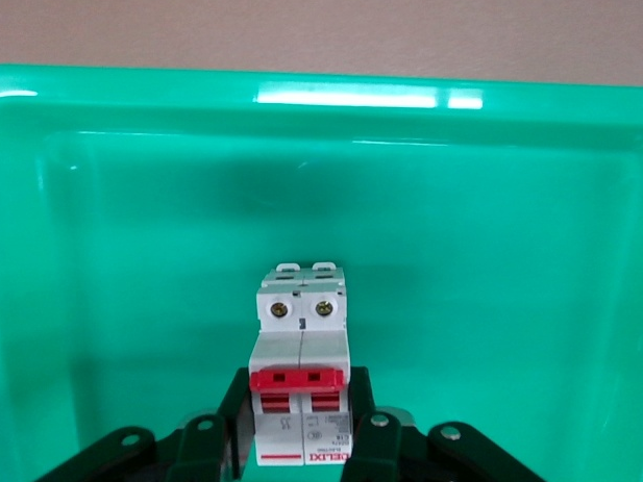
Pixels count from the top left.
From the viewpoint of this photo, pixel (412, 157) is 18.8 cm away.
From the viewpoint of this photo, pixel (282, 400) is 14.1 cm away.
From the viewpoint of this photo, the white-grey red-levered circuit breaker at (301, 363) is 14.0 cm away.
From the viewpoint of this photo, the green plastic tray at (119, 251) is 20.0 cm away.
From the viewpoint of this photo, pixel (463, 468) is 9.5 cm away.
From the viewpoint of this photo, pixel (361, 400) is 13.1 cm away.
